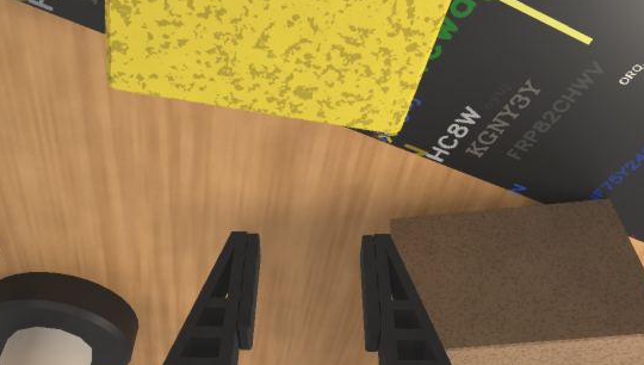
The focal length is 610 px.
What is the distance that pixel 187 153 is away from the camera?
275 mm

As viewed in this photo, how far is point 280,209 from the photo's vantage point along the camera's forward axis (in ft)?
0.991

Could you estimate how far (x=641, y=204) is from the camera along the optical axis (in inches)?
11.83

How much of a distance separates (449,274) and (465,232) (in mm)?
27

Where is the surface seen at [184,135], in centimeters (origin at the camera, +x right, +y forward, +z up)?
(-6.1, 26.8, 2.1)

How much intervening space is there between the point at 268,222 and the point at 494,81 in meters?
0.131

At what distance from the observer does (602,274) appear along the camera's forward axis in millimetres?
267

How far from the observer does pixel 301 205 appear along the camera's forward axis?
30.0 cm

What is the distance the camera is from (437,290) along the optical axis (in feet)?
0.894

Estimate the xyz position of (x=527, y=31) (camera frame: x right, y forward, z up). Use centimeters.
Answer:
(7.9, 23.1, 5.8)

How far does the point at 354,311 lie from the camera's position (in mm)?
366

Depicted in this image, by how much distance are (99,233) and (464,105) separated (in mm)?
193

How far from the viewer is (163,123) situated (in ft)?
0.862
